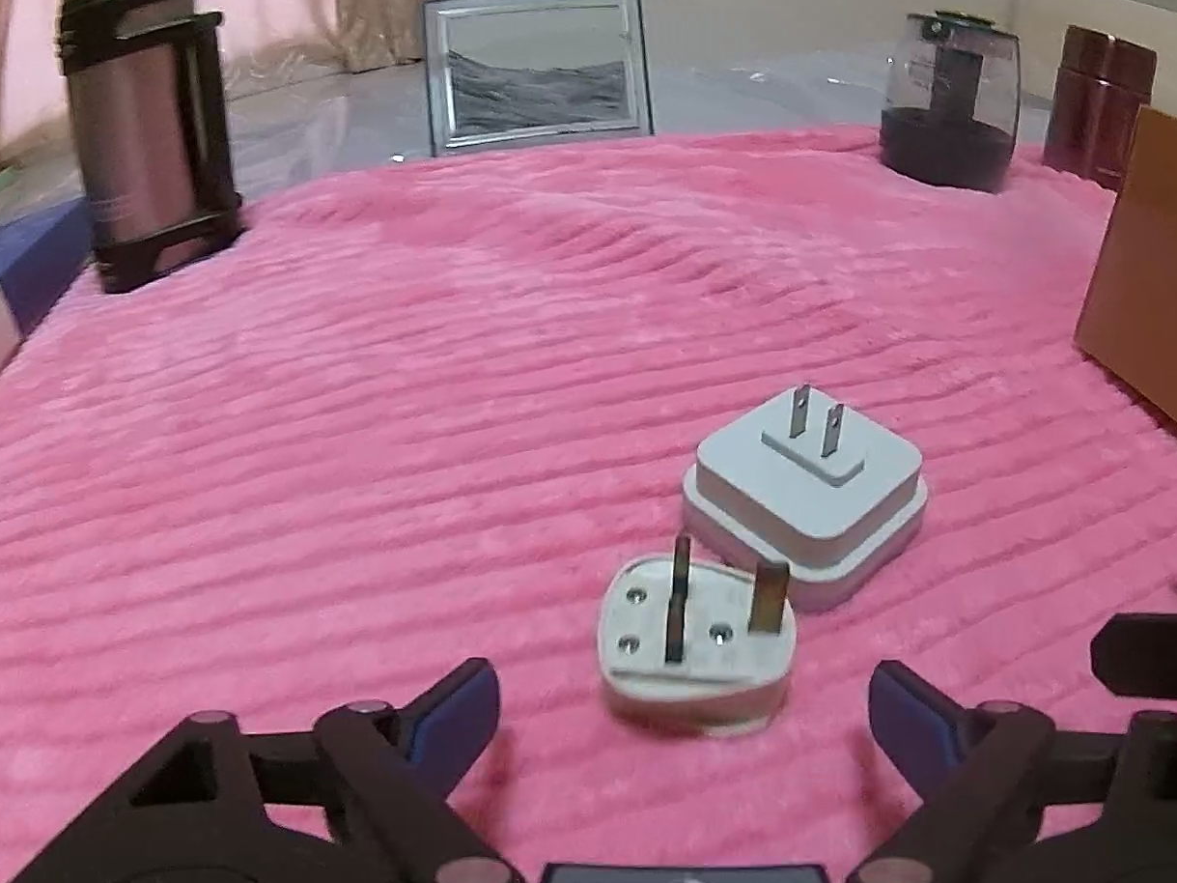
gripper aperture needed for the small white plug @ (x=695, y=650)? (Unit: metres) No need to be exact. 0.05 m
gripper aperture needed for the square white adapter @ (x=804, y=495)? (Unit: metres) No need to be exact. 0.07 m
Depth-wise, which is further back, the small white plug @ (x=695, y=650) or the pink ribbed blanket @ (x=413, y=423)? the pink ribbed blanket
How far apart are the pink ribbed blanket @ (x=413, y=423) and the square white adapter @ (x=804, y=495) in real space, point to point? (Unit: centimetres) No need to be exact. 15 cm
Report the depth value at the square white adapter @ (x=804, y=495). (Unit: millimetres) 205 mm
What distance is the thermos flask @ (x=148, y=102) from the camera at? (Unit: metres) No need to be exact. 0.34 m
